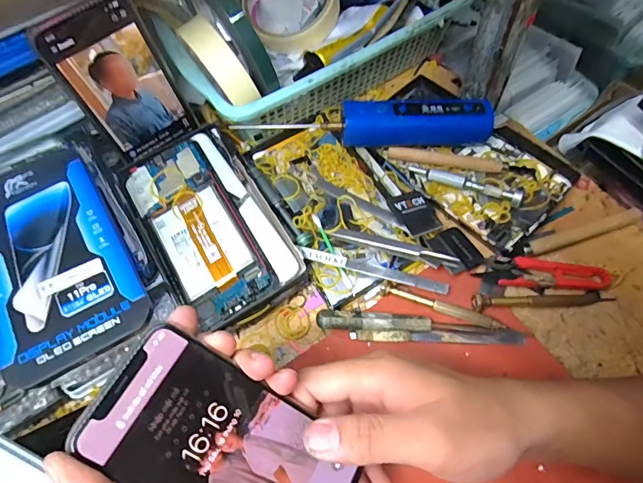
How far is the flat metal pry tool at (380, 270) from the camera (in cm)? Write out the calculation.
Edges: (300, 251), (449, 290)
Actual size across the view ≈ 12.4 cm
Size in pixels = √((449 − 300)² + (290 − 251)²) = 154 px
Focal length ≈ 430 px
Depth = focal length × actual size / size in pixels = 430 × 12.4 / 154 = 34.6 cm
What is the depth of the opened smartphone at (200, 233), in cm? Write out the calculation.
Edges: (156, 155), (243, 313)
Actual size across the view ≈ 14.7 cm
Size in pixels = √((243 − 156)² + (313 − 155)²) = 180 px
Depth = focal length × actual size / size in pixels = 430 × 14.7 / 180 = 35.1 cm
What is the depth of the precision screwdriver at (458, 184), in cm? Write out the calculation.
Edges: (406, 169), (523, 200)
Actual size across the view ≈ 10.5 cm
Size in pixels = √((523 − 406)² + (200 − 169)²) = 121 px
Depth = focal length × actual size / size in pixels = 430 × 10.5 / 121 = 37.3 cm
